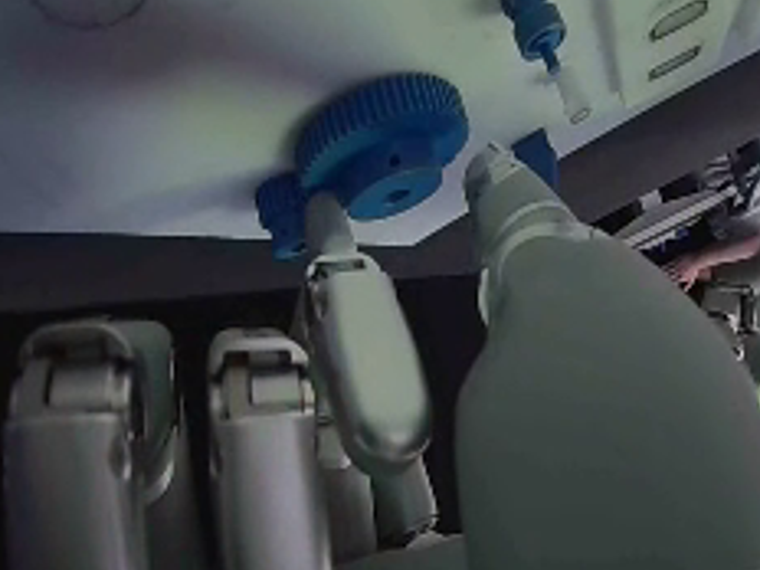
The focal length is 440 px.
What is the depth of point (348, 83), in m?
0.120
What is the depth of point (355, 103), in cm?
12.2
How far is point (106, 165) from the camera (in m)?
0.099
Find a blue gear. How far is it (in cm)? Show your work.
Position in the image: (365, 142)
Opposite edges: (301, 189), (462, 108)
Size in the image = √((462 − 301)² + (189 − 108)²) = 180 px
Real size ≈ 5.6 cm
Distance from the camera = focal length × real size / size in the image = 440 × 5.6 / 180 = 13.7 cm
